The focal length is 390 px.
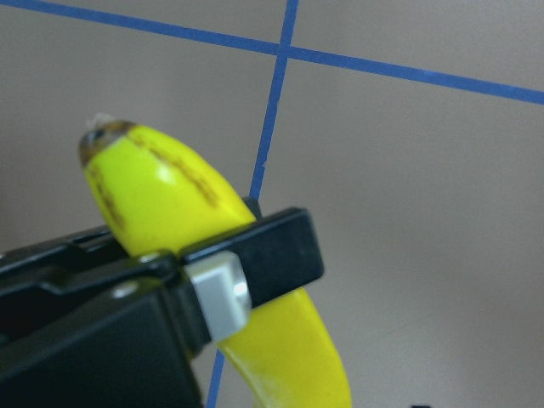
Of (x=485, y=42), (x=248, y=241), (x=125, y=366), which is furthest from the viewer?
(x=485, y=42)

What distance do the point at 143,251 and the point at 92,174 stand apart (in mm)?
26

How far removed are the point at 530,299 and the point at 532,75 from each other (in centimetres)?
19.4

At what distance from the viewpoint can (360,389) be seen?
391 millimetres

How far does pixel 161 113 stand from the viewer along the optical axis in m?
0.38

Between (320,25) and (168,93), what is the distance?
0.504 feet

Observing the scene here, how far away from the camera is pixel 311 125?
14.06 inches

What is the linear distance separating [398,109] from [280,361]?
276 millimetres

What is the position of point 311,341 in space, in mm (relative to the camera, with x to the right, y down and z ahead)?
(13, 44, 125)

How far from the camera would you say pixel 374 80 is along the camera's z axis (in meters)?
0.34

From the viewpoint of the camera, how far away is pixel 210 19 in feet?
1.17

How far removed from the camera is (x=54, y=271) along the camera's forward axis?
0.10 meters

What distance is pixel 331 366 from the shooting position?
129mm

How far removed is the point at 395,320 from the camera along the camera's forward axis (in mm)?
373

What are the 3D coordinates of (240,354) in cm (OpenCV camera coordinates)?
(-1.0, 4.8, 12.4)

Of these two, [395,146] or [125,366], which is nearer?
[125,366]

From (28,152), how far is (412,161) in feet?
1.28

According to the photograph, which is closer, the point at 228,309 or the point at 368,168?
the point at 228,309

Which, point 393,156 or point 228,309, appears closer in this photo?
point 228,309

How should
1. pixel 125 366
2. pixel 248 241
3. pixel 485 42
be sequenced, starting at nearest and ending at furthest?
pixel 125 366, pixel 248 241, pixel 485 42

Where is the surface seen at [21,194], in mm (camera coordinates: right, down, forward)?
(-272, -9, 425)

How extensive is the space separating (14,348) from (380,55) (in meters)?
0.34

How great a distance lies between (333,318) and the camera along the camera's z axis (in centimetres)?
38.3
